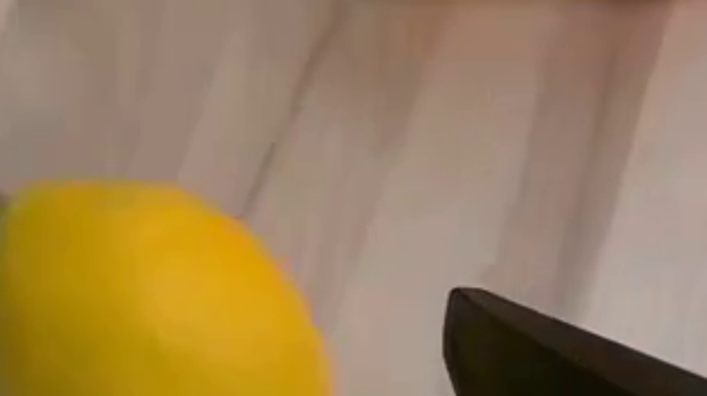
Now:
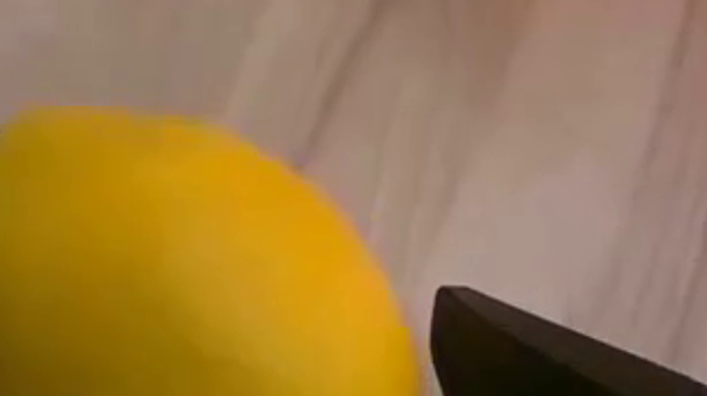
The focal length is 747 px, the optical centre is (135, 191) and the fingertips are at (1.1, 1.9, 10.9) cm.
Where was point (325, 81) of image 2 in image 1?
[264, 139]
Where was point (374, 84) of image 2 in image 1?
[302, 139]
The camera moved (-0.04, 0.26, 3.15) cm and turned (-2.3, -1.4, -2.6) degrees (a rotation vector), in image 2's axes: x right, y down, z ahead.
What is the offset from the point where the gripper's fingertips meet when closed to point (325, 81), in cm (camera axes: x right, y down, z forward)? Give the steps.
Match in image 1: (264, 139)
Lens distortion: small
With the camera's turn undone = (264, 139) rotated by (2.3, 1.4, 2.6) degrees = (286, 115)
Disparity in x = 286 - 325 = -39 px
Pixels from centre = 286 - 135 = 151 px
Depth = (focal length · move right - pixels from centre · move ahead) / disparity = (747 · (-0.04) - 151 · 3.15) / (-39) = (-29.88 - 475.65) / (-39) = -505.53 / (-39) = 13.0 cm
Right of the camera = (x - centre x) · depth / focal length = (325 - 135) · 13.0 / 747 = 3.3 cm
Down from the camera = (y - centre y) · depth / focal length = (81 - 191) · 13.0 / 747 = -1.9 cm
Offset = (right, down, depth) - fingertips = (3.3, -1.9, 13.0) - (1.1, 1.9, 10.9) = (2.2, -3.8, 2.1) cm
Between the fingers? no
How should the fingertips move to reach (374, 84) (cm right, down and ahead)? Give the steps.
Match in image 1: (302, 139)
Lens distortion: small
With the camera's turn undone = (302, 139) rotated by (2.3, 1.4, 2.6) degrees = (325, 117)
Disparity in x = 325 - 374 = -49 px
Pixels from centre = 325 - 135 = 190 px
Depth = (focal length · move right - pixels from centre · move ahead) / disparity = (747 · (-0.04) - 190 · 3.15) / (-49) = (-29.88 - 598.5) / (-49) = -628.38 / (-49) = 12.8 cm
Right of the camera = (x - centre x) · depth / focal length = (374 - 135) · 12.8 / 747 = 4.1 cm
Down from the camera = (y - centre y) · depth / focal length = (84 - 191) · 12.8 / 747 = -1.8 cm
Offset = (right, down, depth) - fingertips = (4.1, -1.8, 12.8) - (1.1, 1.9, 10.9) = (3.0, -3.7, 1.9) cm
Between the fingers? no
